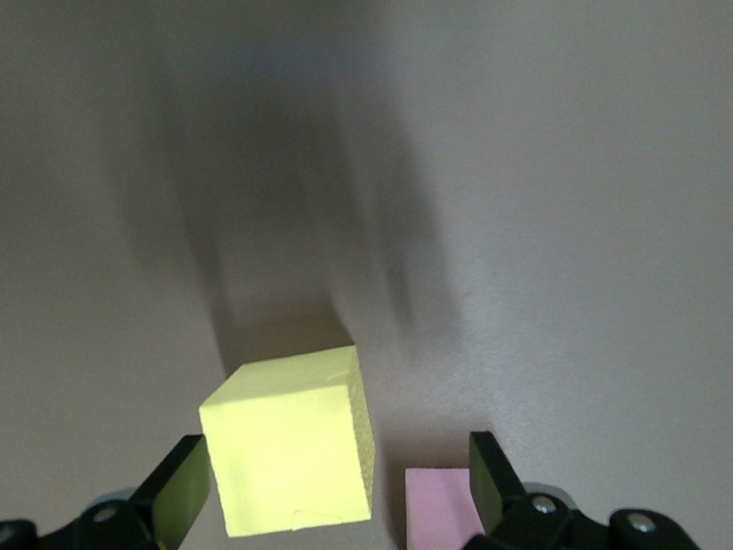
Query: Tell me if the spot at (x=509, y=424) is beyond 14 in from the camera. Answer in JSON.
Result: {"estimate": false}
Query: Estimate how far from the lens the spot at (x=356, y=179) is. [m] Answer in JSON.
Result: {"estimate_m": 0.225}
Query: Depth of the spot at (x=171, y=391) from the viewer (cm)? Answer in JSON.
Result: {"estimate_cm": 24.2}
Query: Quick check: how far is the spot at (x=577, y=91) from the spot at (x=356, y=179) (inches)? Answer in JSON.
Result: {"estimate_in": 4.6}
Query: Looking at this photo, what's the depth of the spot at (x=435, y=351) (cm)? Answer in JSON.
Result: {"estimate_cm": 23.3}
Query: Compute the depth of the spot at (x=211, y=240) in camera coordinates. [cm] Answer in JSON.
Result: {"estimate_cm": 23.2}
